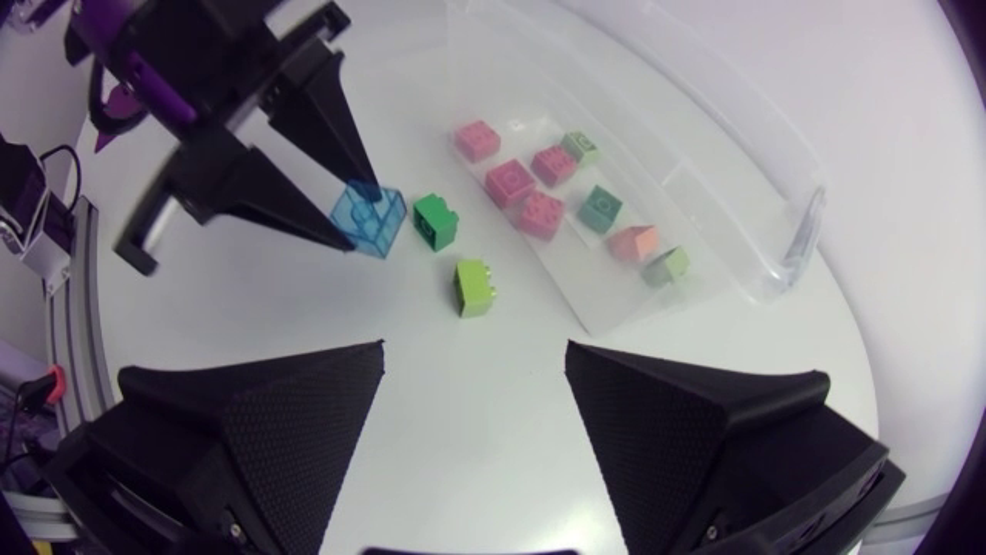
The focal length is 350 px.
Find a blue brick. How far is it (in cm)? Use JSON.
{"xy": [373, 219], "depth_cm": 17.1}
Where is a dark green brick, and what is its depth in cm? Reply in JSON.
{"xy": [435, 219], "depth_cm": 25.5}
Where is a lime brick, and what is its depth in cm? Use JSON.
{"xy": [476, 285], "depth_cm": 23.5}
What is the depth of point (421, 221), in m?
0.276
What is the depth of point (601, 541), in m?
0.187
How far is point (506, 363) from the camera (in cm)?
24.5
